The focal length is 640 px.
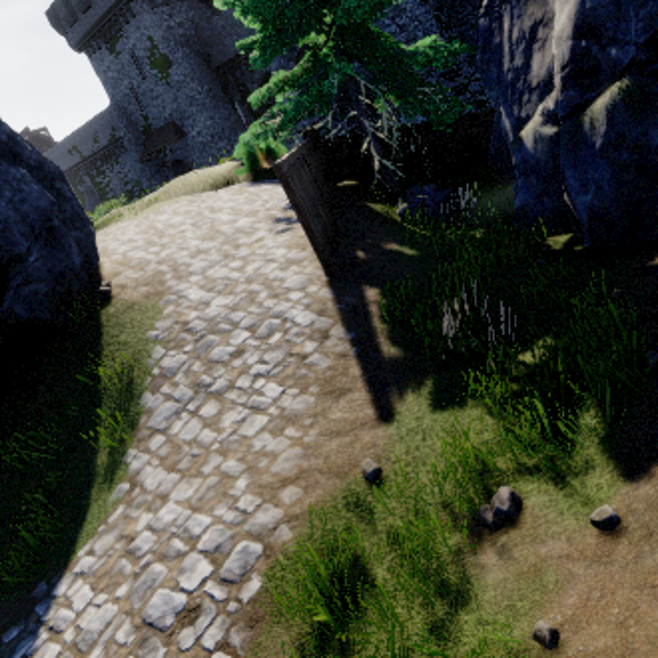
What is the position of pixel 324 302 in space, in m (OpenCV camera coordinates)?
(-0.02, -0.45, 9.66)

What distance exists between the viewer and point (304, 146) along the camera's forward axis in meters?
12.9

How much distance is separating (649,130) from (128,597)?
27.0 ft

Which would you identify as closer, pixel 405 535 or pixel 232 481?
pixel 405 535

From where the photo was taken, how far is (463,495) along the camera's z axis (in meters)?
5.81

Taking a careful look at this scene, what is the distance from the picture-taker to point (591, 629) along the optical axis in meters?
4.10

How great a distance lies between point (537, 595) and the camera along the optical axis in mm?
4541

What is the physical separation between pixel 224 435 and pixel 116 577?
1756mm

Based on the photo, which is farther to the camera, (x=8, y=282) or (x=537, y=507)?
(x=8, y=282)

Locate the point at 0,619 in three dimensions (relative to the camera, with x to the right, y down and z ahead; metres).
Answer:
(-3.33, 2.95, 7.80)

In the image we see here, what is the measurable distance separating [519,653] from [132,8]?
45304mm

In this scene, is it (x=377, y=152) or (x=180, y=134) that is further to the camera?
(x=180, y=134)

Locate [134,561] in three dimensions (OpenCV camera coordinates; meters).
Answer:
(-1.85, 2.24, 7.09)

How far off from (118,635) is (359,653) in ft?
8.01

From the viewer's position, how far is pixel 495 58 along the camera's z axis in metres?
12.2

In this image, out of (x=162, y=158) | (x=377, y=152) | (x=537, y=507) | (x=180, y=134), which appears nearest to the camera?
(x=537, y=507)

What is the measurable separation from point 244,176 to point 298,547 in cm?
1526

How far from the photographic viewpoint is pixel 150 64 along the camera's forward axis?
43002 mm

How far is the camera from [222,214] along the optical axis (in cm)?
1540

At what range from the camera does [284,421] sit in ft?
25.6

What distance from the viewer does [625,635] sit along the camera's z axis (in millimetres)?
3944

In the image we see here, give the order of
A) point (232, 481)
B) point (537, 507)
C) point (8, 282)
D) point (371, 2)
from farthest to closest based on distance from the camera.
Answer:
1. point (371, 2)
2. point (8, 282)
3. point (232, 481)
4. point (537, 507)

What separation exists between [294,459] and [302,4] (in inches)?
415
